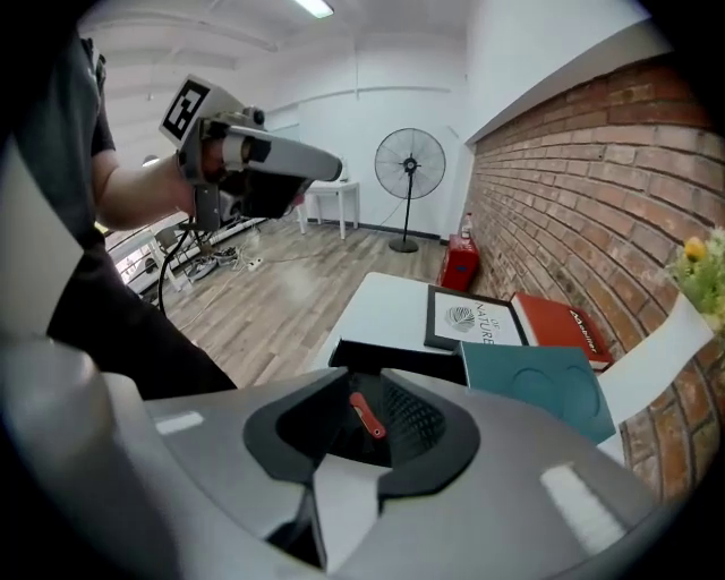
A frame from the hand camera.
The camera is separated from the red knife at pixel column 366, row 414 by 17 cm.
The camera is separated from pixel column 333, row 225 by 289 cm.
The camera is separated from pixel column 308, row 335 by 112 cm.
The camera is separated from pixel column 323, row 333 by 115 cm.
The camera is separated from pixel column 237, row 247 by 214 cm.
